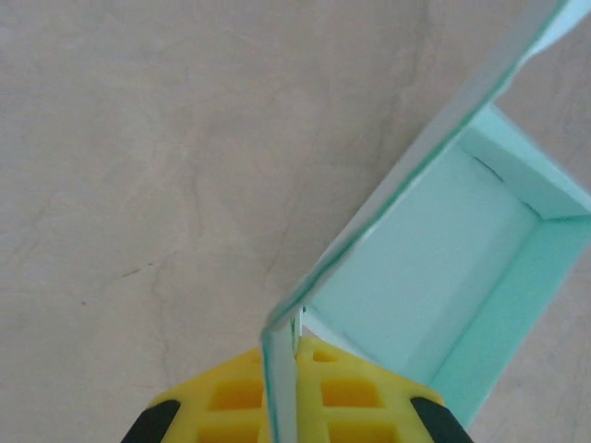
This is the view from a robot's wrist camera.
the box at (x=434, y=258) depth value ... 22.2 cm
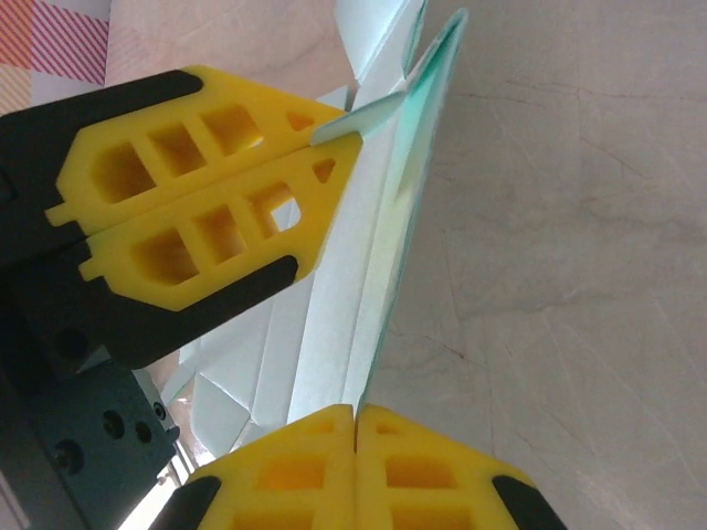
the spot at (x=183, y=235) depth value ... 8.5 cm
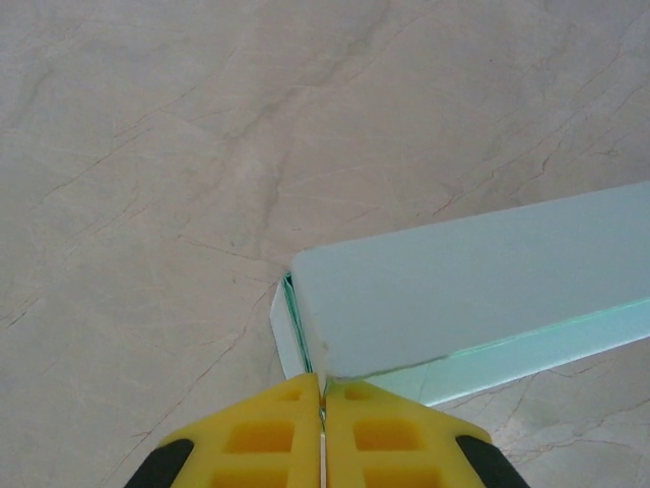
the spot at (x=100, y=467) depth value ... 16.9 cm
